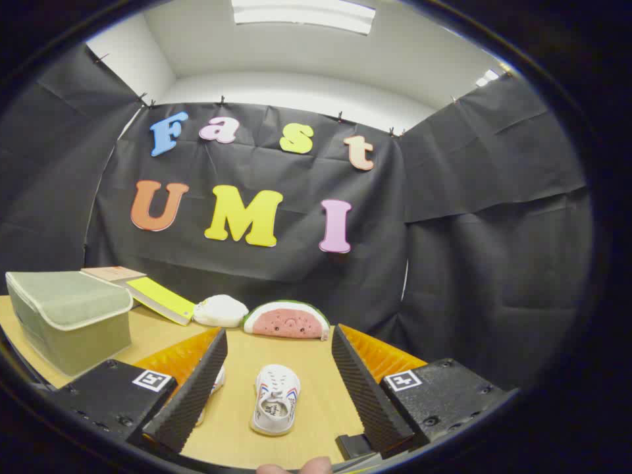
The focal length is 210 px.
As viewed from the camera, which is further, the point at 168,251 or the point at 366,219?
the point at 366,219

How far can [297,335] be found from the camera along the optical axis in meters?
0.625

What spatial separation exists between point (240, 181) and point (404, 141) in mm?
1123

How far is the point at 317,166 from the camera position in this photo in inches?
45.35

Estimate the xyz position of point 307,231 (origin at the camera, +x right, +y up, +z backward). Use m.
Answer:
(-0.041, 0.032, -1.076)

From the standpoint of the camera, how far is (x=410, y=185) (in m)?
1.189

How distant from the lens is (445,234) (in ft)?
3.026

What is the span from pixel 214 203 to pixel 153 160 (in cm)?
53.9

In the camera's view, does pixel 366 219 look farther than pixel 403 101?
No

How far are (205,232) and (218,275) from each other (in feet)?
0.816

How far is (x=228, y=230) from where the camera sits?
3.176 feet

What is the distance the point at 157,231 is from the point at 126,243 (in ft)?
0.711

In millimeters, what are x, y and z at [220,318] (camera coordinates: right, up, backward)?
(-307, -314, -600)

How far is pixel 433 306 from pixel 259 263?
3.012 feet

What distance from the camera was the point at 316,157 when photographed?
3.811 feet

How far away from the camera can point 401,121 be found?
1331mm

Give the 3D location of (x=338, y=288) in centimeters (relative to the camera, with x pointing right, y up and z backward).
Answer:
(12.4, -30.3, -107.9)

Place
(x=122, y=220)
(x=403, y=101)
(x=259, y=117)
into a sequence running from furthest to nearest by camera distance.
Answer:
(x=403, y=101) > (x=259, y=117) > (x=122, y=220)

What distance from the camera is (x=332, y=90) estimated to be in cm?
126.2

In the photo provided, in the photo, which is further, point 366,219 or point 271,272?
point 366,219

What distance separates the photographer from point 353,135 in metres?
1.235

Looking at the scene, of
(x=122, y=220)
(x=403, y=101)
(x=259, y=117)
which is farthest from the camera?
(x=403, y=101)

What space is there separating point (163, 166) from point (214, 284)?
0.817 metres
